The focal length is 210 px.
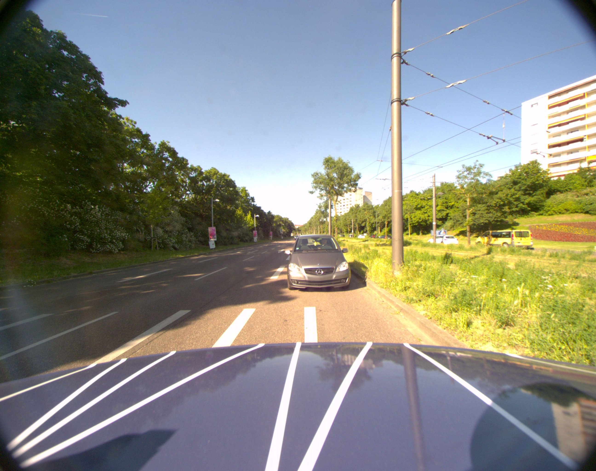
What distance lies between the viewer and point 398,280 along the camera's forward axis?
6.06m

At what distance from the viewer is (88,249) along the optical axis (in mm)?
14154

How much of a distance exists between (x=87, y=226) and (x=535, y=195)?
58299 millimetres

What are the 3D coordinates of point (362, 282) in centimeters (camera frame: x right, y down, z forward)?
(202, 142, 663)

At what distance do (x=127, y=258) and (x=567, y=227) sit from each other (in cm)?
5246

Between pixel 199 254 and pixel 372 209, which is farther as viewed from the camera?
pixel 372 209

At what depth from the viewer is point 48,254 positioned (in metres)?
11.6

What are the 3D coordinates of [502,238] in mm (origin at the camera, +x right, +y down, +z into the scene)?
(20738, 112, 21295)

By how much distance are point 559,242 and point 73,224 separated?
160 feet

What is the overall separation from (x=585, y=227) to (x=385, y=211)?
996 inches

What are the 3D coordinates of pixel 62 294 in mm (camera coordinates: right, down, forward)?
(-7877, 1872, 6977)

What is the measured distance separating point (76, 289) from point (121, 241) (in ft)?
34.9

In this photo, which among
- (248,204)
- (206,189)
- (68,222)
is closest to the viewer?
(68,222)

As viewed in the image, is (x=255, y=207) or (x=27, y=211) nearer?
(x=27, y=211)

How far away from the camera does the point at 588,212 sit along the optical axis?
31010mm

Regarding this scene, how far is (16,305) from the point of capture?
592 cm

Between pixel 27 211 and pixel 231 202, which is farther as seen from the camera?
pixel 231 202

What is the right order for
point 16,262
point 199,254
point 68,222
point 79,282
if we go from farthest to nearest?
1. point 199,254
2. point 68,222
3. point 16,262
4. point 79,282

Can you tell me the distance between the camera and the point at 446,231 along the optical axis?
1513 inches

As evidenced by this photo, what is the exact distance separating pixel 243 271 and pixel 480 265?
10155 mm

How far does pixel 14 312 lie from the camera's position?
17.4 ft

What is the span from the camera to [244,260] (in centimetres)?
1497

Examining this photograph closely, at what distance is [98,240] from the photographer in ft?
47.0
